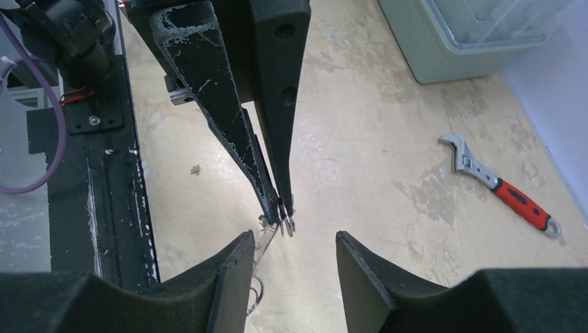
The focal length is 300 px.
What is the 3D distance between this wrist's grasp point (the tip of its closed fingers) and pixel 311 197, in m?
0.305

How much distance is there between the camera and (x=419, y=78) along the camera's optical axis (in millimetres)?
556

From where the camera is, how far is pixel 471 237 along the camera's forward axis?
482 mm

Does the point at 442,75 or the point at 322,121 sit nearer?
the point at 322,121

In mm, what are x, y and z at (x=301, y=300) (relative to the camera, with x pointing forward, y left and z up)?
(401, -3, -173)

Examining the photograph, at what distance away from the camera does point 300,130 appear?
487mm

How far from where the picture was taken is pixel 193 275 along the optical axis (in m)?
0.085

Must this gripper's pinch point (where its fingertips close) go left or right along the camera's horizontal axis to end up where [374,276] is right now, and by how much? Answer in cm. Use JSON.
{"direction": "right", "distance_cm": 2.2}

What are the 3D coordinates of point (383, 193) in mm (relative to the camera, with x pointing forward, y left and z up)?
(478, -132, -36)

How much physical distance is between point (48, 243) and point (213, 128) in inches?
14.32

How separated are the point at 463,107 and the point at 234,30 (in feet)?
1.864

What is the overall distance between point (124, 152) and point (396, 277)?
438 mm

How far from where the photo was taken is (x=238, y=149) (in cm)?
14.6

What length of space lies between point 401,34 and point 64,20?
0.519 meters

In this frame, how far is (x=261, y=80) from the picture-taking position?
0.126 m

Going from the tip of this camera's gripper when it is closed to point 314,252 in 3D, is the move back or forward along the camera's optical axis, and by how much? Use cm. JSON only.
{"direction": "forward", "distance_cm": 27.7}

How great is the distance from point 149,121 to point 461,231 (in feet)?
1.688

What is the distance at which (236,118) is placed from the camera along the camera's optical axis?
13.5 cm

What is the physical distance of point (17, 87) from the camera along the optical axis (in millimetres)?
416

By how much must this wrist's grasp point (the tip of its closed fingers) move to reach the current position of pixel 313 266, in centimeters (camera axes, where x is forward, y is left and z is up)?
(27.1, -2.2, -10.7)

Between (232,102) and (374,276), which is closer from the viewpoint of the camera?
(374,276)

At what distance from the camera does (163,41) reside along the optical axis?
0.322 feet

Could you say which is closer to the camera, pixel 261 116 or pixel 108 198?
pixel 261 116

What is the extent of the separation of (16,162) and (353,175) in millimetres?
461

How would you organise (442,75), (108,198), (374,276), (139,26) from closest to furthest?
(374,276), (139,26), (108,198), (442,75)

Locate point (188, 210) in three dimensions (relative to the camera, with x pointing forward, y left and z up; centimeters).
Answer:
(41.3, 15.2, -5.5)

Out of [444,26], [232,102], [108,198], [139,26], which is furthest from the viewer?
[444,26]
